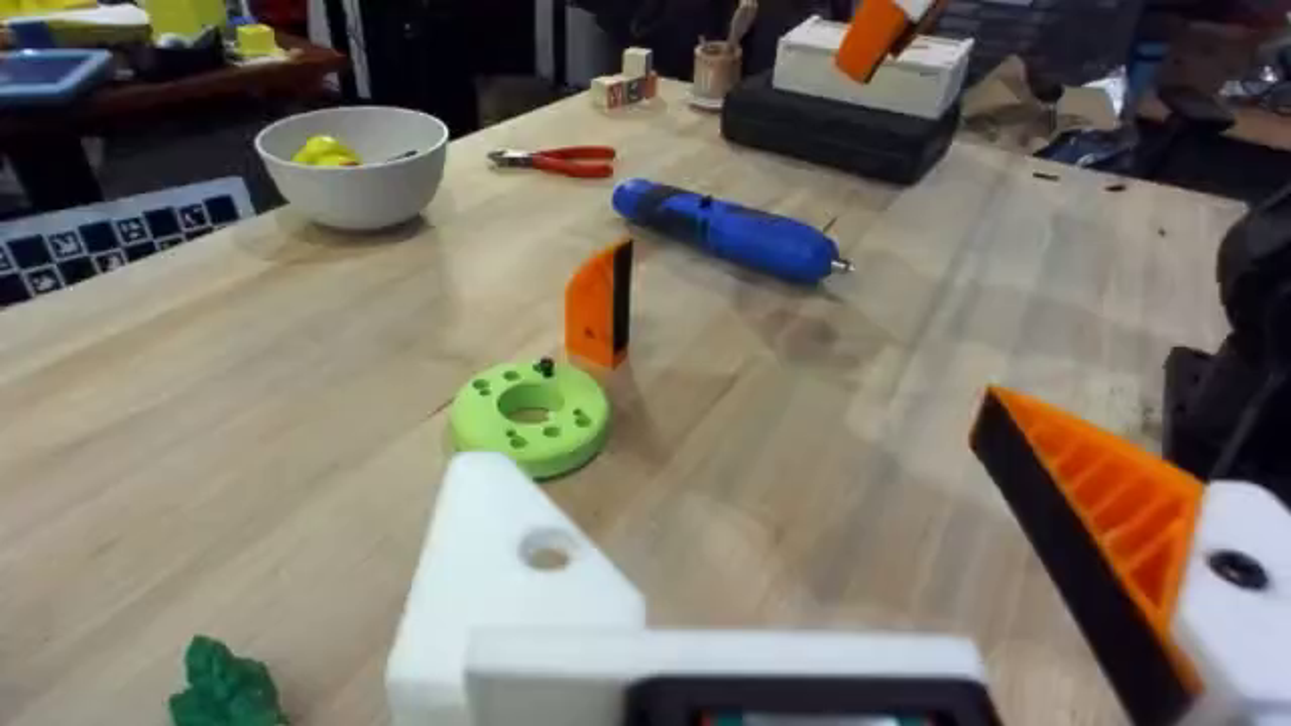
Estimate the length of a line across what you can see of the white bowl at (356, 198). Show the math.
True size ≈ 13.0 cm
Opposite edges: (267, 168), (442, 168)
Apparent size = 442 - 267 = 175 px
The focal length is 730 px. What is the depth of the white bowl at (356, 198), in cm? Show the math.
Depth = focal length · true size / apparent size = 730 · 13.0 / 175 = 54.2 cm
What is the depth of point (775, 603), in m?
0.342
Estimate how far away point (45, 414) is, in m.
0.425
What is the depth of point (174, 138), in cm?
332.0
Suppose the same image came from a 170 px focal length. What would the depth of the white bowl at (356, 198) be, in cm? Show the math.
Depth = focal length · true size / apparent size = 170 · 13.0 / 175 = 12.6 cm
